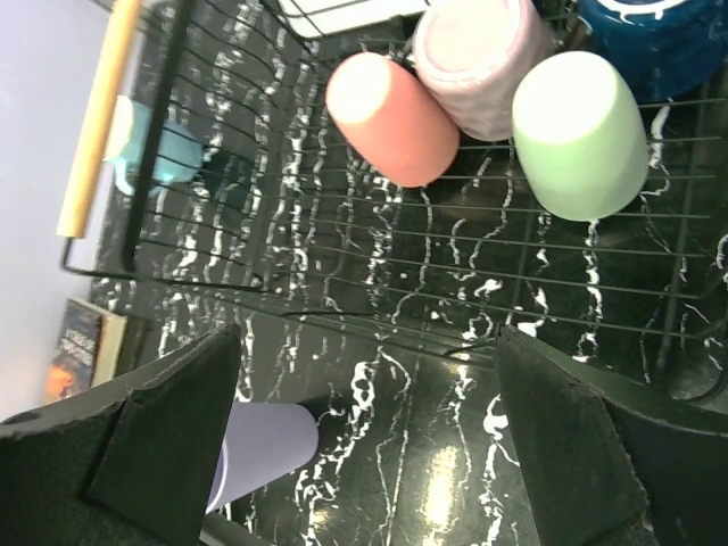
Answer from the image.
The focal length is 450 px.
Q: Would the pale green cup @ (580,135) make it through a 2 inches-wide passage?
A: No.
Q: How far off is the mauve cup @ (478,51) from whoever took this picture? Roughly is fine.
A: 11 inches.
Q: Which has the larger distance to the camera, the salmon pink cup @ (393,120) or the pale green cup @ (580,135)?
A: The salmon pink cup.
